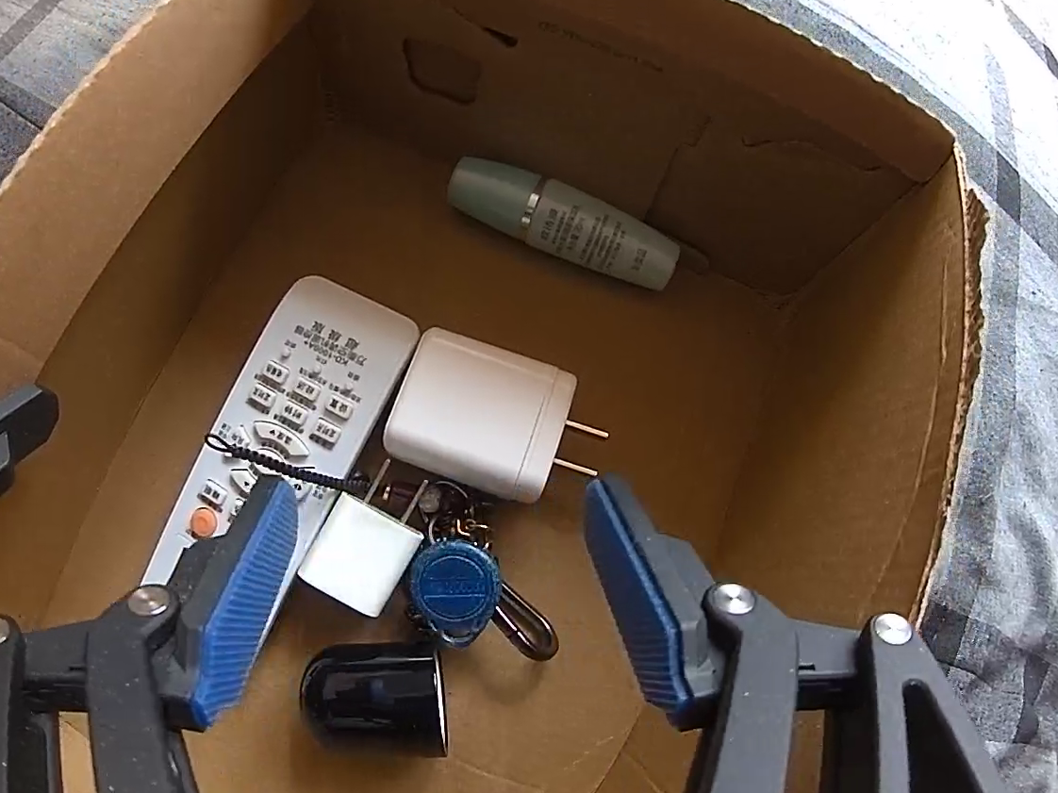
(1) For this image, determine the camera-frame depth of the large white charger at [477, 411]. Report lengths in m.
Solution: Depth: 0.17 m.
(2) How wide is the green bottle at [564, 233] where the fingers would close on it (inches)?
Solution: Somewhere near 1 in.
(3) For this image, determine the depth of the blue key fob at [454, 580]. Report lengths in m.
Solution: Somewhere near 0.16 m.
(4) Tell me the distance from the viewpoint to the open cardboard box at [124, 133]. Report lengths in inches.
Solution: 5 in, roughly.
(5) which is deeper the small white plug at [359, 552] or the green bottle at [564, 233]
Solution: The green bottle is further away.
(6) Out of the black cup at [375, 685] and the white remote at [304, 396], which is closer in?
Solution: That would be the black cup.
